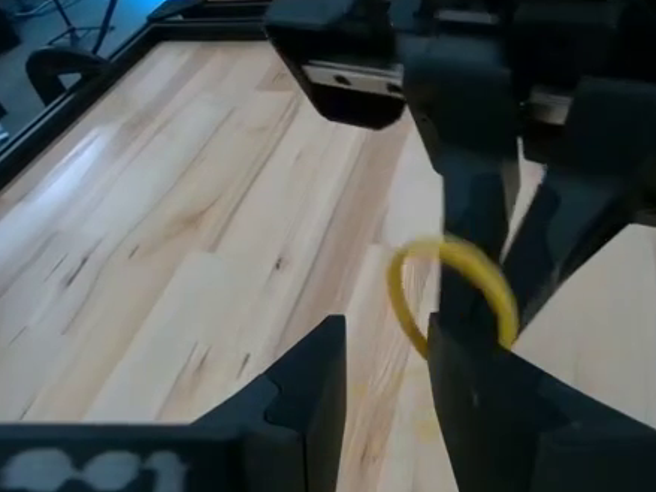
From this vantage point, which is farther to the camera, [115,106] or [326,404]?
[115,106]

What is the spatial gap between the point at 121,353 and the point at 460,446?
277 mm

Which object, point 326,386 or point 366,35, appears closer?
point 326,386

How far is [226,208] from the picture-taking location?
0.39 m

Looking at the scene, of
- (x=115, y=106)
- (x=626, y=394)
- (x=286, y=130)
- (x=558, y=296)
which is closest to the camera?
(x=626, y=394)

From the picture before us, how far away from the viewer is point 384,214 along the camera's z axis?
35.5 cm

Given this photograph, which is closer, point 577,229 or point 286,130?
point 577,229

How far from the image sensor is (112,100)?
544mm

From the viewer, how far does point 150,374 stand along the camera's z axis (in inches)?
11.71

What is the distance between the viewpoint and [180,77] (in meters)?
0.56

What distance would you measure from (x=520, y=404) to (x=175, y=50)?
64.2 cm

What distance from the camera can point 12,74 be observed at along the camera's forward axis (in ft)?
8.81

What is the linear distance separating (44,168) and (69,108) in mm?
90

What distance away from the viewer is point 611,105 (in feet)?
0.33

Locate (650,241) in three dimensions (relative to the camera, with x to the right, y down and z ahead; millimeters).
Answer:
(205, -3, 297)

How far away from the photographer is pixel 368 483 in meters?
0.23

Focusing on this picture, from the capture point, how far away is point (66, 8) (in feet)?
10.47

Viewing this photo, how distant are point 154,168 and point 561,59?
1.284ft

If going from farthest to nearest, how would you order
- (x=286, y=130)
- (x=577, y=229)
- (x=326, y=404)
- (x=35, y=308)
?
(x=286, y=130)
(x=35, y=308)
(x=577, y=229)
(x=326, y=404)

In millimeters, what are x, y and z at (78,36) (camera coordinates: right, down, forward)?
(-1444, -1212, 2855)

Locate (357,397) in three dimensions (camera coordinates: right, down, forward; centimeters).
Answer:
(1.7, 8.3, 26.4)

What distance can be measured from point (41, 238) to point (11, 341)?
0.10m
